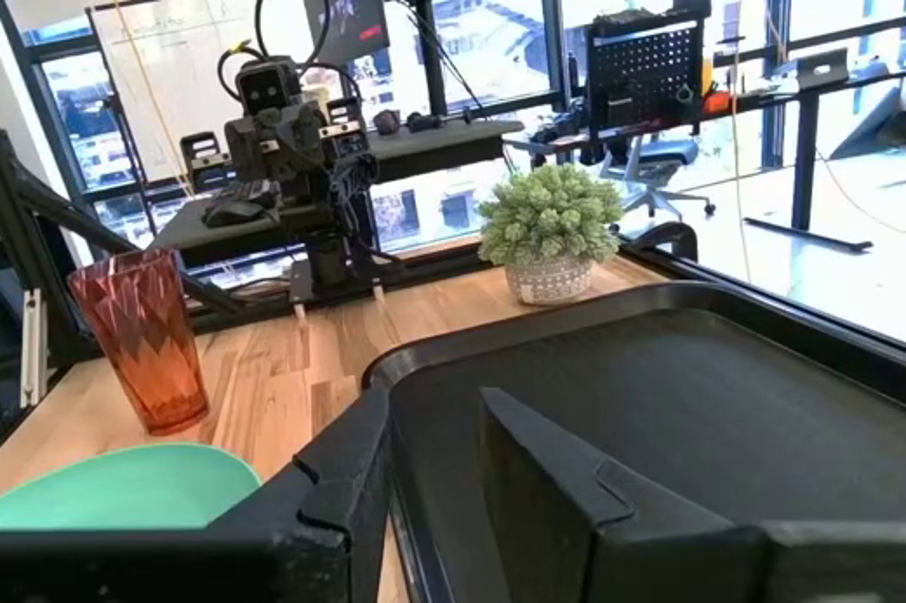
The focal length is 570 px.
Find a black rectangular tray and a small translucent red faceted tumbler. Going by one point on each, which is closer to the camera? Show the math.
Black rectangular tray: at (759, 407), depth ~ 39.0 cm
Small translucent red faceted tumbler: at (127, 292), depth ~ 48.4 cm
Depths: 39.0 < 48.4
Closer to the camera: black rectangular tray
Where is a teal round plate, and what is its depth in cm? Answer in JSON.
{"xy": [152, 487], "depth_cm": 42.1}
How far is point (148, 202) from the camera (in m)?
3.51
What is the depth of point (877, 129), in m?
3.67
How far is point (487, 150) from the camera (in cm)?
118.5
